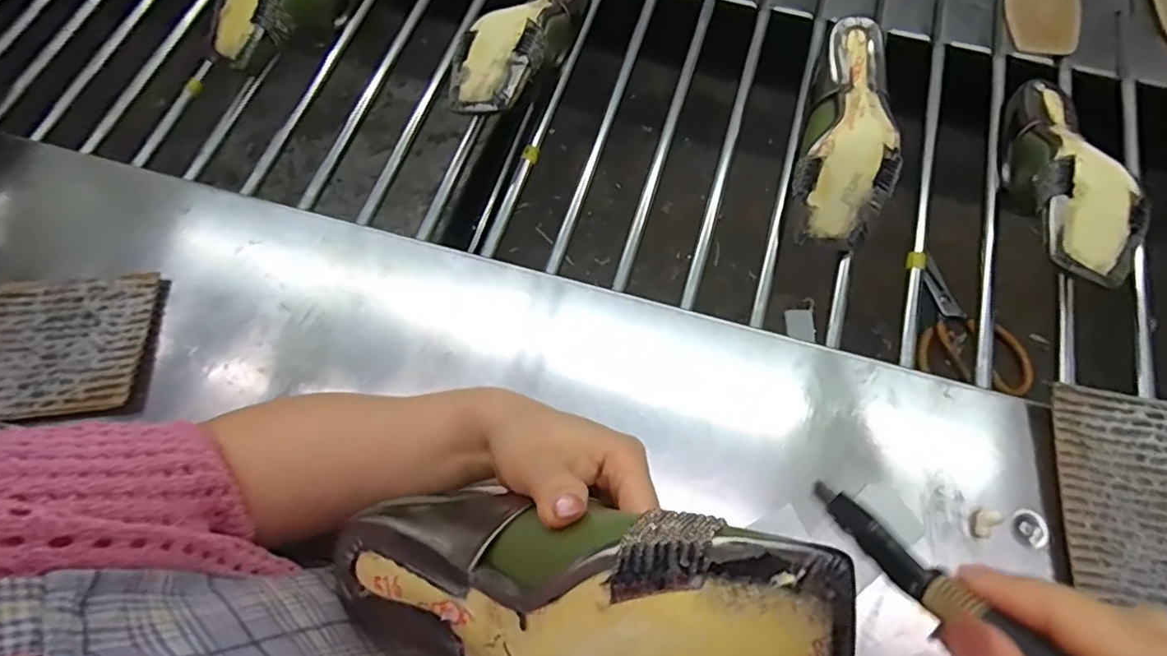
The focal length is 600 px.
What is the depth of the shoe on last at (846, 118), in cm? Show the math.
Endpoints: (876, 22), (833, 248)
Actual size: about 22.0 cm
Apparent size = sqrt((876 - 833)^2 + (248 - 22)^2) = 230 px
Depth = focal length * actual size / apparent size = 600 * 22.0 / 230 = 57.4 cm
